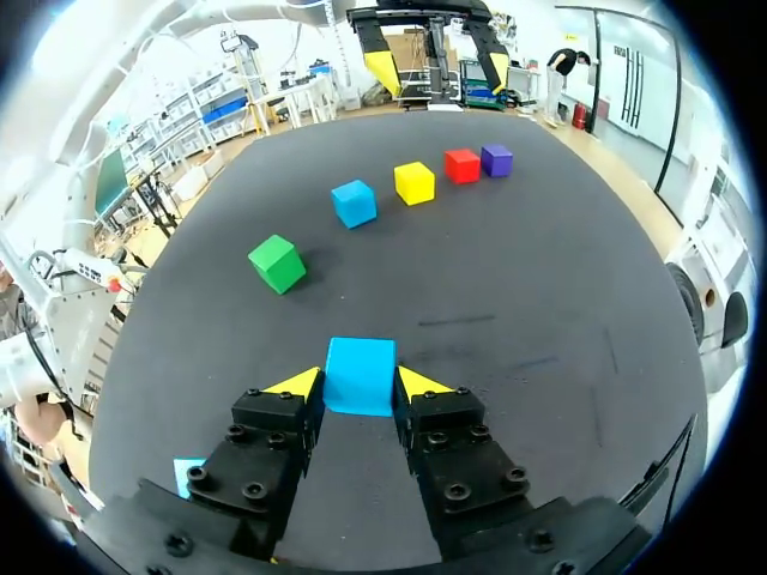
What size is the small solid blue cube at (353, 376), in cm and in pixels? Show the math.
Actual span ≈ 2.9 cm
Endpoints: (324, 374), (394, 379)
Span in the image = √((394 − 324)² + (379 − 374)²) = 70 px
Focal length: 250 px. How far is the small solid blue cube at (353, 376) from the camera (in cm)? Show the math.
Distance from the camera = focal length × actual span ÷ span in the image = 250 × 2.9 ÷ 70 = 10.4 cm
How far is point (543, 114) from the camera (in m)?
2.741
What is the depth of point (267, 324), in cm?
17.9
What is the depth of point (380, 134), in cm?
37.8
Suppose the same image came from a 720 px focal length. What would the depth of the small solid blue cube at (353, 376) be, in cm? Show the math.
Distance from the camera = focal length × actual span ÷ span in the image = 720 × 2.9 ÷ 70 = 29.8 cm
